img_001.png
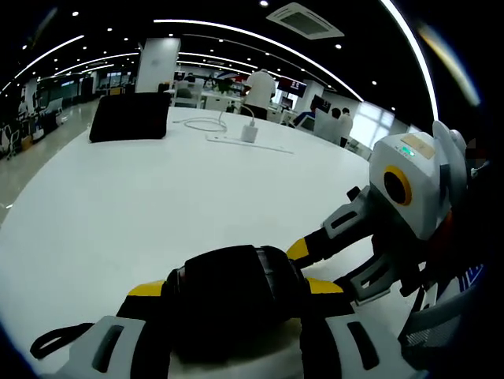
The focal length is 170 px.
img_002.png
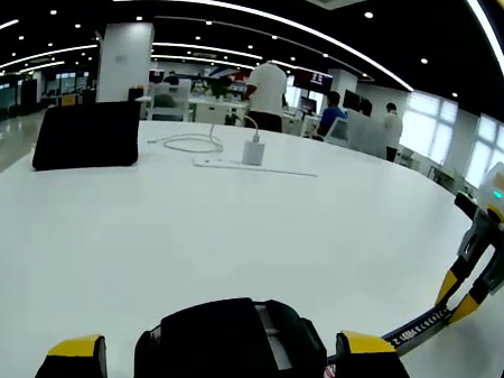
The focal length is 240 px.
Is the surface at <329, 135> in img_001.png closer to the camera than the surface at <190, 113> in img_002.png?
Yes
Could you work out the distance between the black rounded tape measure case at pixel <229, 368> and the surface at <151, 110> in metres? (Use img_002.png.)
3.107 m
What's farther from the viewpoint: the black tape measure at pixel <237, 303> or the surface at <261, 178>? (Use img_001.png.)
The surface at <261, 178>
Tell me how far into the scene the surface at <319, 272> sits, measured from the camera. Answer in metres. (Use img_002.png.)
0.234 m
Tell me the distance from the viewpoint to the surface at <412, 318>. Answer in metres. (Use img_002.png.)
0.184 m
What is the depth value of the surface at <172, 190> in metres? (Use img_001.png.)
0.233 m
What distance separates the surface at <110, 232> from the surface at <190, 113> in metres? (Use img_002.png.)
3.117 m
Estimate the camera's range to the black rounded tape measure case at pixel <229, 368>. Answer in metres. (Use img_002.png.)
0.058 m
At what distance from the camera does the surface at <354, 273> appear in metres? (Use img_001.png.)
0.110 m
